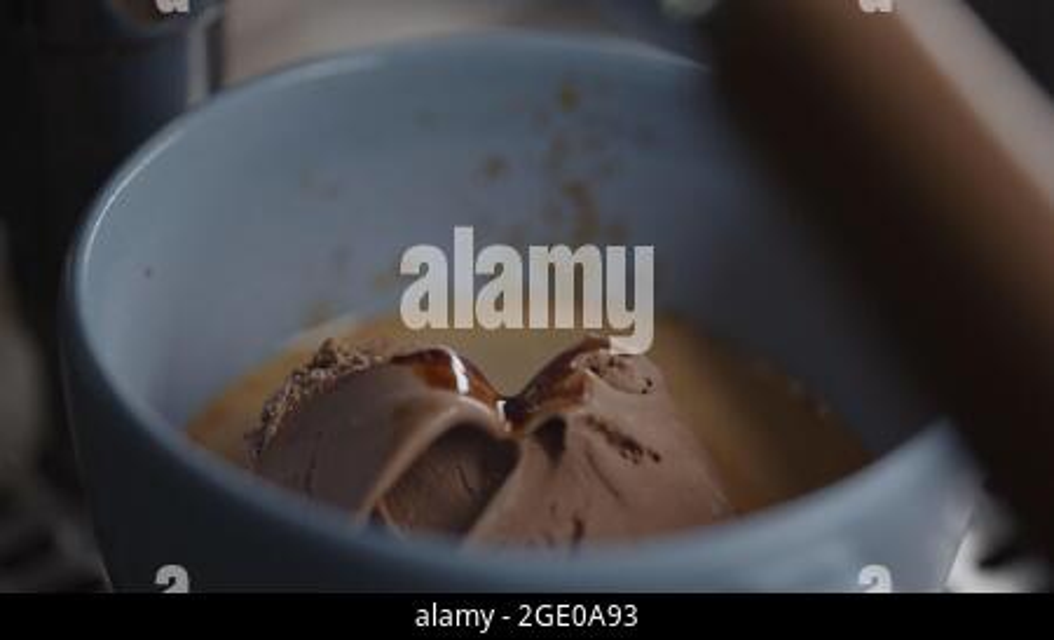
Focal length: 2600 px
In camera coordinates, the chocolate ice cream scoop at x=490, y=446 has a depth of 10.3 in.
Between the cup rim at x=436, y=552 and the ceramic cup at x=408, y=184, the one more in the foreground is the cup rim.
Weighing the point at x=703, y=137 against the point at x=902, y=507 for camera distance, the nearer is the point at x=902, y=507.
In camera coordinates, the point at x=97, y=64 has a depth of 11.7 in.
